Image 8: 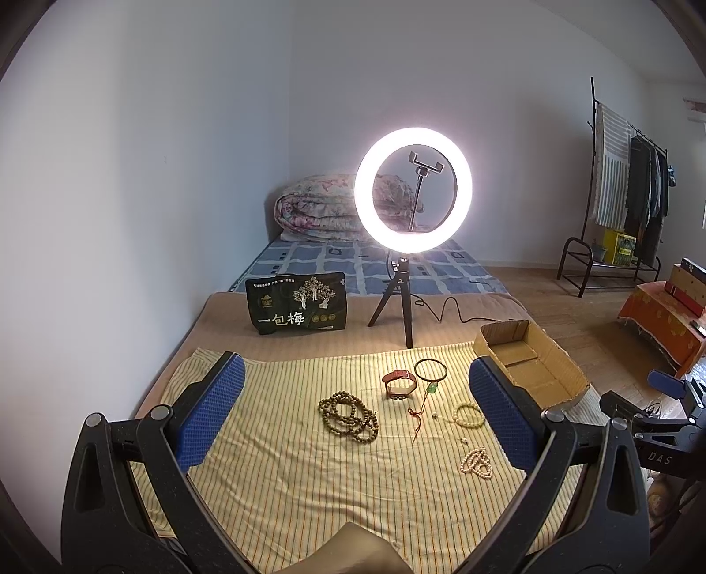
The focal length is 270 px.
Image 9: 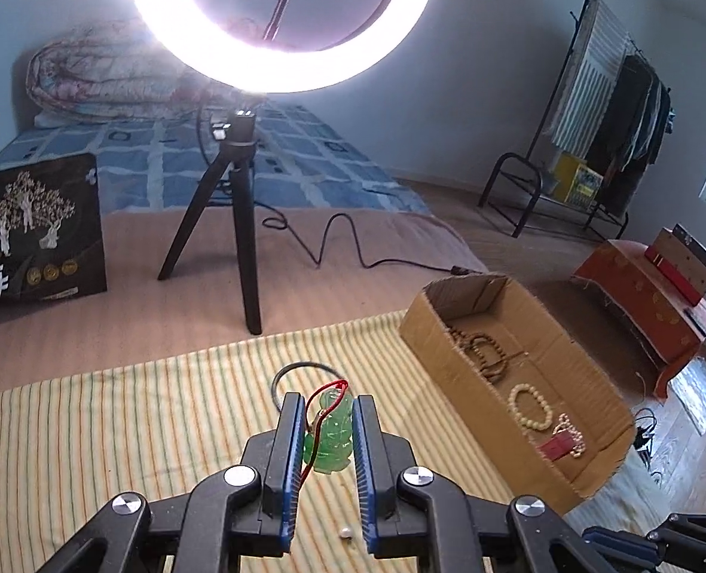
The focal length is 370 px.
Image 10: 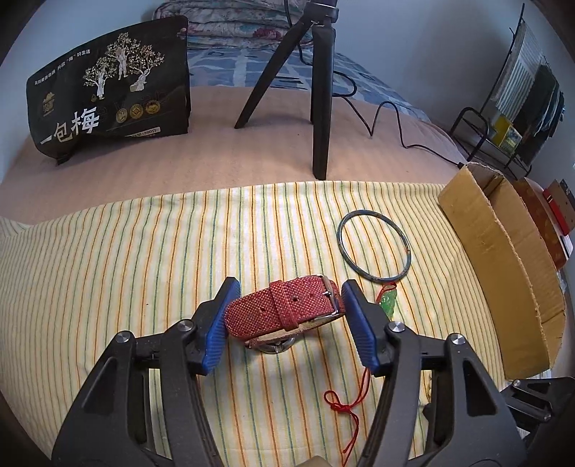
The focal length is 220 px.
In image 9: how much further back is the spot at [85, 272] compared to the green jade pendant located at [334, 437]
17.6 centimeters

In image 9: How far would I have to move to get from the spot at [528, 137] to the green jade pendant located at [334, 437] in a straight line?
251.3 centimeters

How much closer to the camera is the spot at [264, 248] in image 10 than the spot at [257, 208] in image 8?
98.9 centimeters

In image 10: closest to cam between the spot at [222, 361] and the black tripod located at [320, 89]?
the spot at [222, 361]

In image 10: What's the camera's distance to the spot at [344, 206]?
19.4 centimeters

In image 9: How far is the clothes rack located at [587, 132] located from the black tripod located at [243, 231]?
222.5 centimeters

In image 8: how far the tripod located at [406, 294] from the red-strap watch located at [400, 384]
20.5 centimeters

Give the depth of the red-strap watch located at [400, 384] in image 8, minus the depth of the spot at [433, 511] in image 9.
43.5 centimeters

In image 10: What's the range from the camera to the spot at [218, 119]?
26.0 centimeters

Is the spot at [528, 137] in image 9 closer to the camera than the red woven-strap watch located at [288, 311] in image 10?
no

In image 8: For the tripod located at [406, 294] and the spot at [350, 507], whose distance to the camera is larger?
the tripod located at [406, 294]

